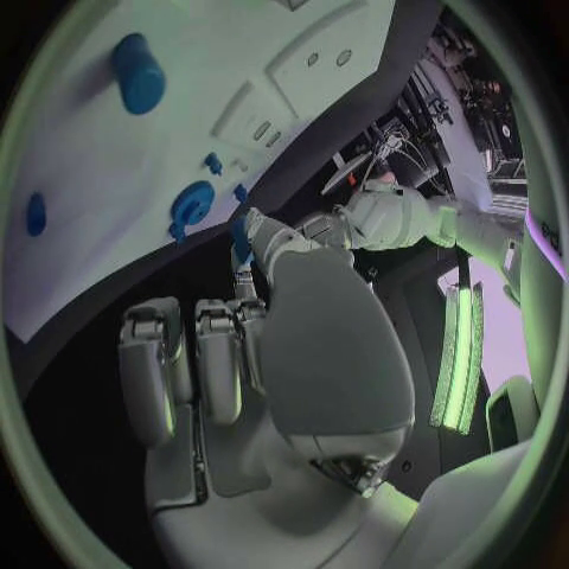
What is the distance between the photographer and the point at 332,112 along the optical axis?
219 mm

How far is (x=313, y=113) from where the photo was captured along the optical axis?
184 mm

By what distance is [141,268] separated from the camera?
0.213 m

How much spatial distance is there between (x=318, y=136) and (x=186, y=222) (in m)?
0.299

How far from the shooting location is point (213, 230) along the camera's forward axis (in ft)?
1.187

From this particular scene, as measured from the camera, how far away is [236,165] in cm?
19.4

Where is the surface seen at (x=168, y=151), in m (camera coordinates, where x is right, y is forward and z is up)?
(-0.090, 0.095, 0.087)

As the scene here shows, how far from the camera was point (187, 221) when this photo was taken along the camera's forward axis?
0.180 meters

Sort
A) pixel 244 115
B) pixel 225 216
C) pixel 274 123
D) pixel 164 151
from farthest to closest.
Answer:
pixel 225 216
pixel 274 123
pixel 244 115
pixel 164 151

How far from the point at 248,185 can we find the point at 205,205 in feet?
0.395

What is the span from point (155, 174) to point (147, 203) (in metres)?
0.030

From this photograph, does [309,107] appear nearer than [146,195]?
No

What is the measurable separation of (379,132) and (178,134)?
140.7 cm

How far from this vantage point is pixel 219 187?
0.694 ft

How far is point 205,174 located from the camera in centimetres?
16.2

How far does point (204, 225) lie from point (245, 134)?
0.177 meters

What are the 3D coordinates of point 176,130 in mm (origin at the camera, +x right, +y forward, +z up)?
(-79, 85, 93)

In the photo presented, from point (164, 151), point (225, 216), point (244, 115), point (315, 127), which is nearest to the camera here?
point (164, 151)

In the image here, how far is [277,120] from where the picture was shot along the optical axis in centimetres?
15.3

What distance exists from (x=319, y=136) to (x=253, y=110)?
243 millimetres

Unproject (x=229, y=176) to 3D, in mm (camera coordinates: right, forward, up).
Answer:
(-72, 204, 124)

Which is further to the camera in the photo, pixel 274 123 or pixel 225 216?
pixel 225 216

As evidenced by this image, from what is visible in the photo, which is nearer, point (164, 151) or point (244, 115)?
point (164, 151)
